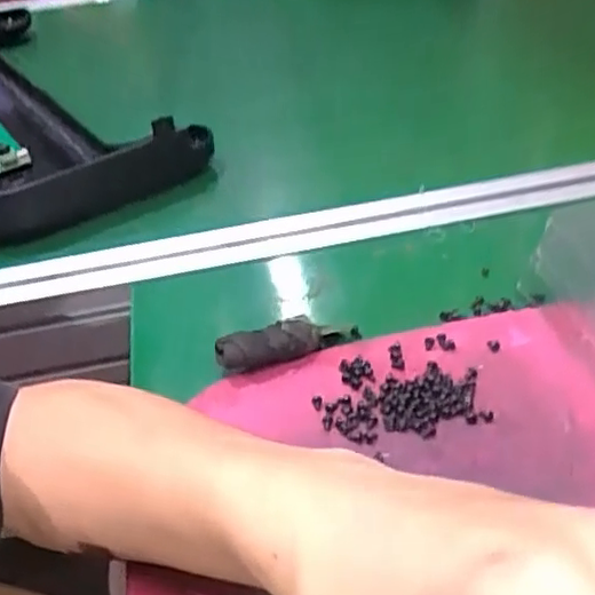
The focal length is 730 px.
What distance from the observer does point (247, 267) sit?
0.441 m

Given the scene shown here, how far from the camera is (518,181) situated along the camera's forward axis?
1.578ft

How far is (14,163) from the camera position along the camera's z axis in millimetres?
585

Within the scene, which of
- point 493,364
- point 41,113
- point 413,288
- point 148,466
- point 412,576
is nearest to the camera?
point 412,576

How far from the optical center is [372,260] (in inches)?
16.85

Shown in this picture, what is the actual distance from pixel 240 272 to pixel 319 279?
0.051m

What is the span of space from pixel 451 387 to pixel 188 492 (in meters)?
0.162

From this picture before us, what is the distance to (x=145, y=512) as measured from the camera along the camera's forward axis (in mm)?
228

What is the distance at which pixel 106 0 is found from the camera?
1.031 metres

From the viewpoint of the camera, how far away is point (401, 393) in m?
0.331

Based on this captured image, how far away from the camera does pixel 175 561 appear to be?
0.229m

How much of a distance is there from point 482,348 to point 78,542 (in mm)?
203

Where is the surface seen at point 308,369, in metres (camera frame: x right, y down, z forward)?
(0.005, 0.035, 0.355)

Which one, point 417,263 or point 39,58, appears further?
point 39,58

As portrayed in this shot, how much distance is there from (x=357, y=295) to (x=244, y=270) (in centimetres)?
7.3

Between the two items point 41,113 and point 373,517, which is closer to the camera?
point 373,517

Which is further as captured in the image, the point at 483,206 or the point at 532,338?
the point at 483,206

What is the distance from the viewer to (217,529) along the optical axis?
0.194 meters

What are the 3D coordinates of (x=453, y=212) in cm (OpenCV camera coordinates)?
(9.9, -5.4, 46.9)

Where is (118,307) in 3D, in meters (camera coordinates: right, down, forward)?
(-0.113, 0.006, 0.457)

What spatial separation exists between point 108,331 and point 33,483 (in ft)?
0.640

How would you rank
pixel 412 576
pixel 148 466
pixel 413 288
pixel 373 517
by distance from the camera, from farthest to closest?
pixel 413 288 > pixel 148 466 > pixel 373 517 > pixel 412 576

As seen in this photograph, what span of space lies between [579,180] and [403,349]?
7.86 inches
